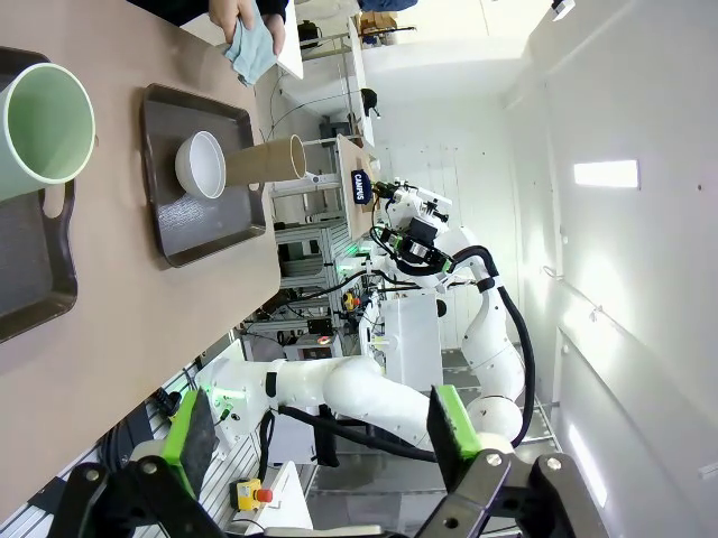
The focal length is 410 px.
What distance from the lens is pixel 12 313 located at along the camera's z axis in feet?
0.992

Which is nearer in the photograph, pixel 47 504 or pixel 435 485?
pixel 47 504

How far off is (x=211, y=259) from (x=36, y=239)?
388 mm

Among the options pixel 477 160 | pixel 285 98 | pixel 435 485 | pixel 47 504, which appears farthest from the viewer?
pixel 477 160

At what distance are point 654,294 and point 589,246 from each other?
3.264 ft

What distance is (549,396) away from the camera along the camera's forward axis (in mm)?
4015

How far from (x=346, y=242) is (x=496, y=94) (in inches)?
133.73

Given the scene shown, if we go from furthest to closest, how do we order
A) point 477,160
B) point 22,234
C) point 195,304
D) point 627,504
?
point 477,160 > point 627,504 > point 195,304 > point 22,234

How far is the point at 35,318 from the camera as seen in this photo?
0.315m

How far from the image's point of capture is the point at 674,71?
147.0cm

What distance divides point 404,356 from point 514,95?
3626 millimetres

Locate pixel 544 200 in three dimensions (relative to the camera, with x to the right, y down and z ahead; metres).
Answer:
(2.101, -0.838, 4.018)

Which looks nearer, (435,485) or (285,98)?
(435,485)

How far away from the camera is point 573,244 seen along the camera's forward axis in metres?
3.309

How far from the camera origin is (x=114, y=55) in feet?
1.498

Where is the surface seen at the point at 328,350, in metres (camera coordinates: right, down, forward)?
(-0.181, 0.593, 3.275)

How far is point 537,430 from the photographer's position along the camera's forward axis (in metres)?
3.822

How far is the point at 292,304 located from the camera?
263.0cm

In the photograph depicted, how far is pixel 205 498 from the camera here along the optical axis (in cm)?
80.3

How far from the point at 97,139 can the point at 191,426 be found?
1.593ft

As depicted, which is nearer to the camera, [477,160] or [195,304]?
[195,304]

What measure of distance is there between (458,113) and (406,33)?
139.2 centimetres

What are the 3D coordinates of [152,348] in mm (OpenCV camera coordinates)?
(-284, 101, 532)
